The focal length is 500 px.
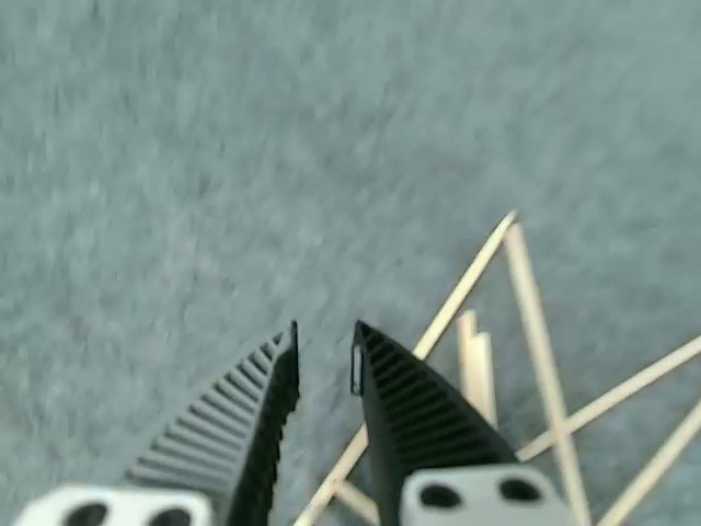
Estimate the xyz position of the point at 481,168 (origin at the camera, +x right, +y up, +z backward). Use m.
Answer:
(0.058, 0.037, -0.208)

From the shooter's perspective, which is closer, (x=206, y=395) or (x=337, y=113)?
(x=206, y=395)

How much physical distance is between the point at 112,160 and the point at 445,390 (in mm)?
169

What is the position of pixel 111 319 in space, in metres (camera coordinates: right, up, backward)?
(-0.086, -0.023, -0.187)

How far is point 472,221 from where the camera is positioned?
0.203 metres

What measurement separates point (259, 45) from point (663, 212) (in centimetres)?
18.4

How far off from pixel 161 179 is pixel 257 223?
0.142 ft

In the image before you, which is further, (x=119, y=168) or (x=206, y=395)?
(x=119, y=168)

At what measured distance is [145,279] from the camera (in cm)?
19.2

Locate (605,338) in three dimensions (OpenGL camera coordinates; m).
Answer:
(0.102, -0.031, -0.193)

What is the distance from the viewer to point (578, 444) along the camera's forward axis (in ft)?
0.609

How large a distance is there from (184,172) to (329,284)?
75mm

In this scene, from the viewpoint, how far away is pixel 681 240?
8.00 inches

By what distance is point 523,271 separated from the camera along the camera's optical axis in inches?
7.77

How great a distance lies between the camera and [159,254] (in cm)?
19.5

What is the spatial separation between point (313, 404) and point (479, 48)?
165mm

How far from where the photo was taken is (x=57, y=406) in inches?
7.07

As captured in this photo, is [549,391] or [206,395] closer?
[206,395]

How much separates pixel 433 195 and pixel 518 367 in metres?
0.075

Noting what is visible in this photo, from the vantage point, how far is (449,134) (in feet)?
0.694

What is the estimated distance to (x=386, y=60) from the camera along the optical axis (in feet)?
0.718
